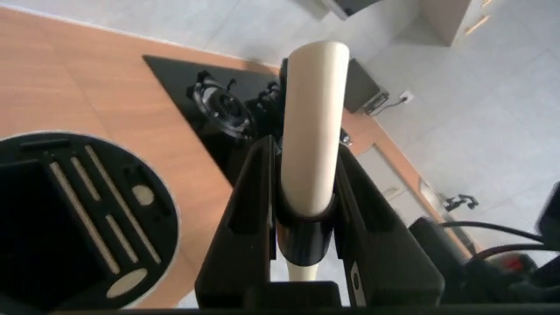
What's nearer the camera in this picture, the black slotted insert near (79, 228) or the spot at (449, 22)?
the black slotted insert near (79, 228)
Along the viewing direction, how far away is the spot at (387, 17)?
1.61 m
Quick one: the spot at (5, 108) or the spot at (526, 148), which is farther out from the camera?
the spot at (526, 148)
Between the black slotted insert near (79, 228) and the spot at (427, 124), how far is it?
2.17 m
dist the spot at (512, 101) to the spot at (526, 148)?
0.31 m
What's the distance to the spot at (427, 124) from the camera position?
1.98 m
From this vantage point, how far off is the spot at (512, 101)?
1.75 m
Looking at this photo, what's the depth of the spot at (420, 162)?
1.83 m
